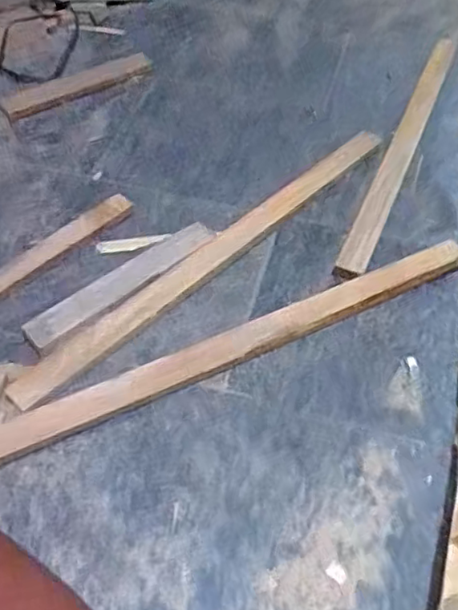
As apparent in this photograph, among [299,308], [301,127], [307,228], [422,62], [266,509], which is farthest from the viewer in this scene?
[422,62]

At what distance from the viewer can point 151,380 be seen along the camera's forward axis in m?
0.682

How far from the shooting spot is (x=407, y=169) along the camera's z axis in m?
0.929

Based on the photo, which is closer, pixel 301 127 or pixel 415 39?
pixel 301 127

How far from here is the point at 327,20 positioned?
1.256m

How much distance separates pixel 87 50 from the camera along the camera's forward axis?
47.66 inches

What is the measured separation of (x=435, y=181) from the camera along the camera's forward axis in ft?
3.043

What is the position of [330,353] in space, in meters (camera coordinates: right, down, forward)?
(0.116, 0.055, 0.728)

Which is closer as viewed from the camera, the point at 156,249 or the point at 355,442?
the point at 355,442

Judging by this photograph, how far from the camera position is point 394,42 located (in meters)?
1.193

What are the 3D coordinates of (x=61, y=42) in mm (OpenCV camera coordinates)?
(-344, -539, 1229)

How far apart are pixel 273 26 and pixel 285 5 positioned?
0.298 ft

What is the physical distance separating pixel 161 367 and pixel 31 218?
344mm

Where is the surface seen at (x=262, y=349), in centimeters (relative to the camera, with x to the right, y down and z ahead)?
(3.9, 5.1, 72.6)

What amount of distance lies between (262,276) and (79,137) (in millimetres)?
420

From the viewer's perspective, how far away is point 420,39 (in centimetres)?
119.3

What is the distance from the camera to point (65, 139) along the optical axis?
993 mm

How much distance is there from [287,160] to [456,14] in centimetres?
60.6

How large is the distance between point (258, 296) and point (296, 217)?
0.149 m

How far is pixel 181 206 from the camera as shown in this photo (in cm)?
88.4

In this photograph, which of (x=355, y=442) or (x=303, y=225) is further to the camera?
(x=303, y=225)

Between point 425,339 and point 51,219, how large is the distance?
1.726 ft

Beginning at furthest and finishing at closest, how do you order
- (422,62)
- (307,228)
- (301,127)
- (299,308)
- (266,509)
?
(422,62)
(301,127)
(307,228)
(299,308)
(266,509)
